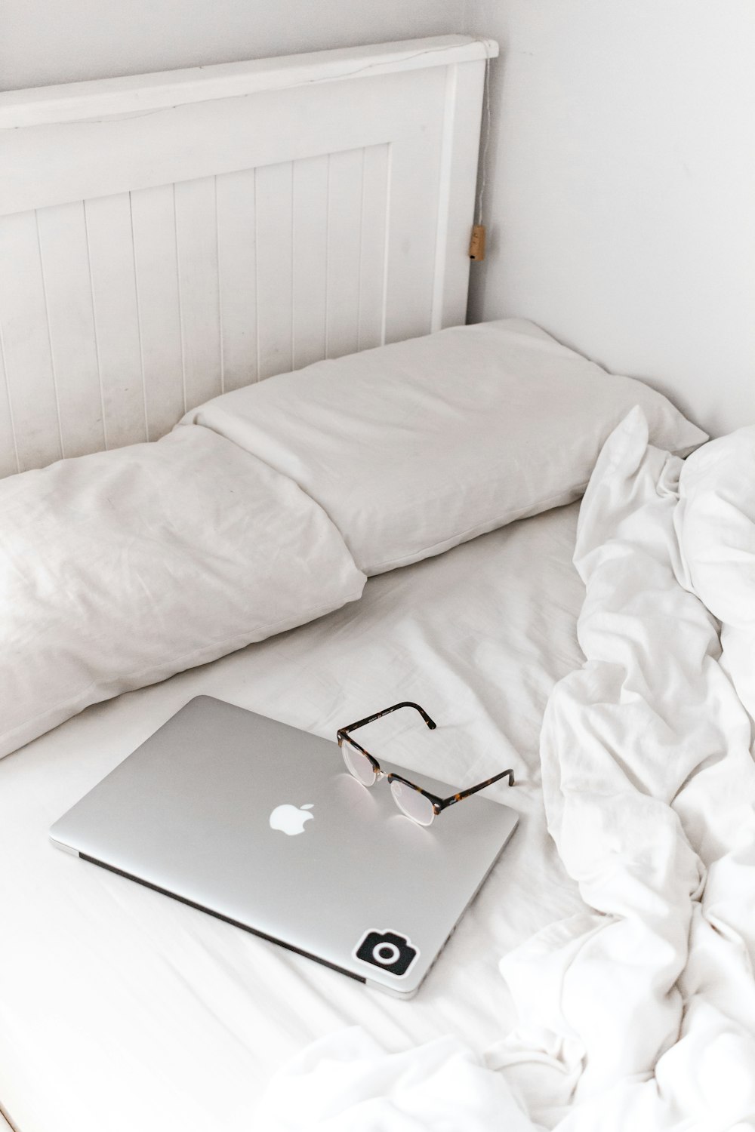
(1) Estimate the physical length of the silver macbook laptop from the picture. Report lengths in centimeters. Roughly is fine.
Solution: 33
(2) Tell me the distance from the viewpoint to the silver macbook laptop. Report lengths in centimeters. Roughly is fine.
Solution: 140
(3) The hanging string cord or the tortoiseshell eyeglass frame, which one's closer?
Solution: tortoiseshell eyeglass frame
